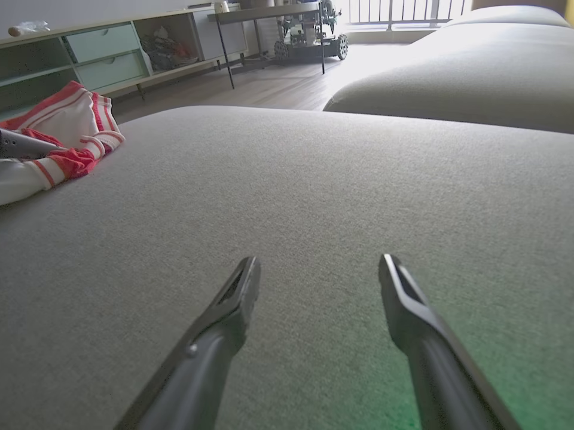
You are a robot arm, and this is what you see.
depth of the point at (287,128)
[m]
0.337 metres
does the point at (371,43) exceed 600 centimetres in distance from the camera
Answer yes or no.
no
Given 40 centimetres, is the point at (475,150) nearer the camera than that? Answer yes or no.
yes
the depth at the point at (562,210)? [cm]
15.6 centimetres
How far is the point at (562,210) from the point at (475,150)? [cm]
8.9 centimetres
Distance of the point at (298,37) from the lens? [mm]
2733 millimetres
